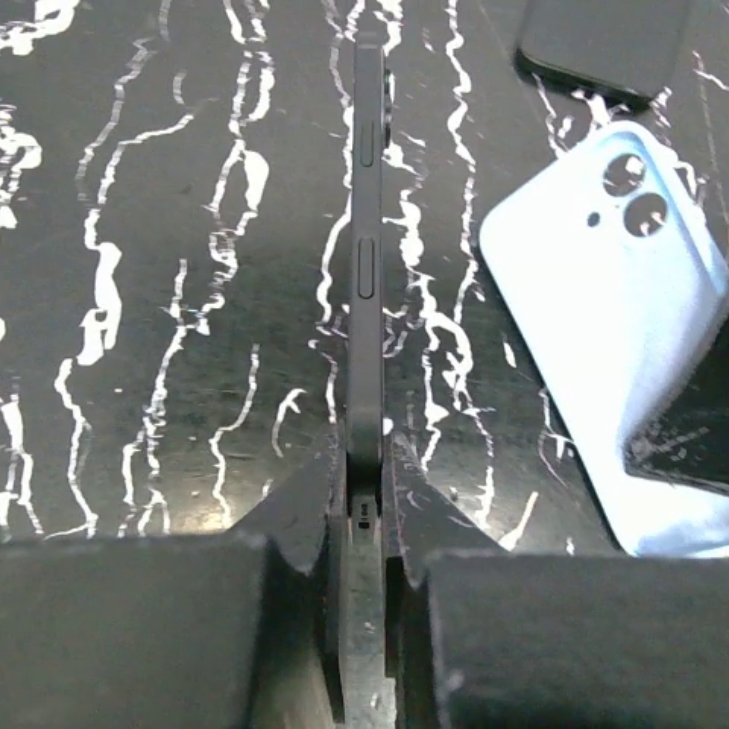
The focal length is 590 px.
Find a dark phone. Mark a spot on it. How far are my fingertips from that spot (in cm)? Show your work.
Where the fingertips would meet: pixel (371, 447), depth ≈ 14.9 cm
Dark phone: pixel (614, 49), depth ≈ 27.4 cm
Ahead = object depth - fingertip depth = 27.4 - 14.9 = 12.5 cm
Right of the fingertips ≈ 11.2 cm
Down from the fingertips ≈ -16.9 cm
Total distance = √(ahead² + right² + down²) = √(12.5² + 11.2² + (-16.9)²) = 23.8 cm
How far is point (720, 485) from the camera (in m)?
0.181
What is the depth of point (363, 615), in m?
0.221
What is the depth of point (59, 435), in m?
0.230
